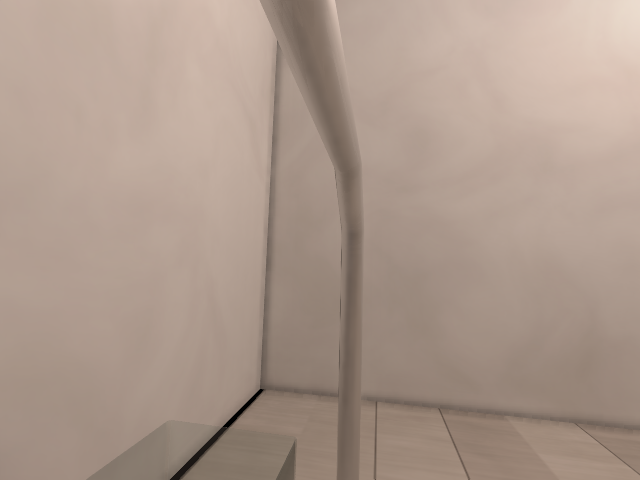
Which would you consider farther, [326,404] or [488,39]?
[488,39]

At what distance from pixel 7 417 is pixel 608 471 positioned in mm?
1264

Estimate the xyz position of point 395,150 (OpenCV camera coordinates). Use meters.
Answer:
(0.299, -0.355, 1.285)

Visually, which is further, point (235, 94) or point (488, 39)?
point (488, 39)

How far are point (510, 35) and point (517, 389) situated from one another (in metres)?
1.313

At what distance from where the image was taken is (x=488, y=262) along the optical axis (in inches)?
46.77

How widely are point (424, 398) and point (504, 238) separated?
0.654 m

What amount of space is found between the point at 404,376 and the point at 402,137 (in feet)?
3.007

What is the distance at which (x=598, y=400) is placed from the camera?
108.9cm

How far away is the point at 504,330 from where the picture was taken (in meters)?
1.159

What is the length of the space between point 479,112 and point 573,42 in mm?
412

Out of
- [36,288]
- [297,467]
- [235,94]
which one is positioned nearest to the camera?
[36,288]

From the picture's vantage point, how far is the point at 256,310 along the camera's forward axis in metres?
1.245

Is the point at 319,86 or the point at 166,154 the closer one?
the point at 319,86

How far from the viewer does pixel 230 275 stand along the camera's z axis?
102.1 cm

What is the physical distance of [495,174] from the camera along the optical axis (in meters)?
1.210

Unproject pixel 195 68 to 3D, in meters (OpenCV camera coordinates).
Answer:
(-0.310, -0.427, 0.807)

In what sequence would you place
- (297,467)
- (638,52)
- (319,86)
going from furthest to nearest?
1. (638,52)
2. (297,467)
3. (319,86)

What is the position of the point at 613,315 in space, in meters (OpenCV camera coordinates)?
(0.998, 0.257, 1.103)

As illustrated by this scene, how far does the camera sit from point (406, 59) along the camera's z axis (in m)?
1.309

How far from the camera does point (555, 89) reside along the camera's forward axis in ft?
3.932

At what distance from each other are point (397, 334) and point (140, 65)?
111.5 centimetres

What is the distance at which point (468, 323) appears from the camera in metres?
1.182
